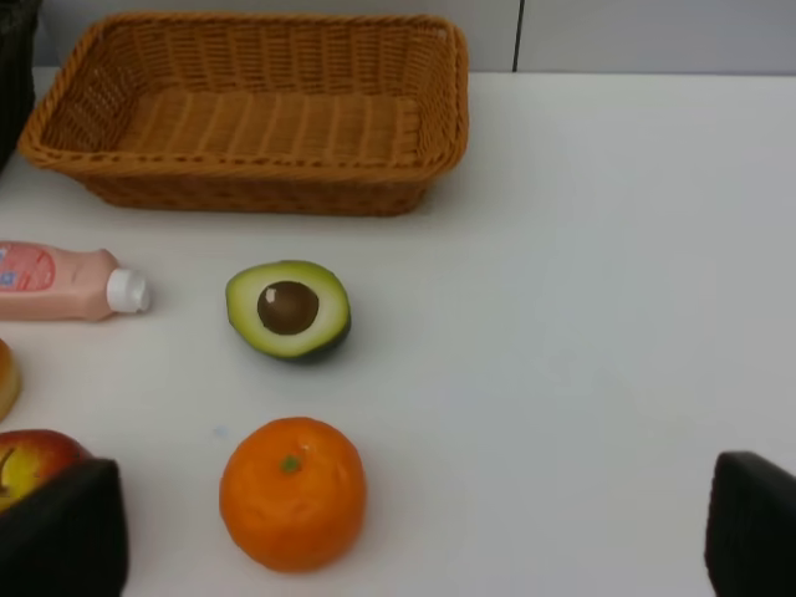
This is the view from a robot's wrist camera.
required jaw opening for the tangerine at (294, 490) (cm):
6.9
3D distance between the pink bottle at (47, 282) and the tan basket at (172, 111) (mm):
208
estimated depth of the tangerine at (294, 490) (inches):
13.7
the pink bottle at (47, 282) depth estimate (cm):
46.6
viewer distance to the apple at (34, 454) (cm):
34.6
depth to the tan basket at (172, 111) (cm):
61.3
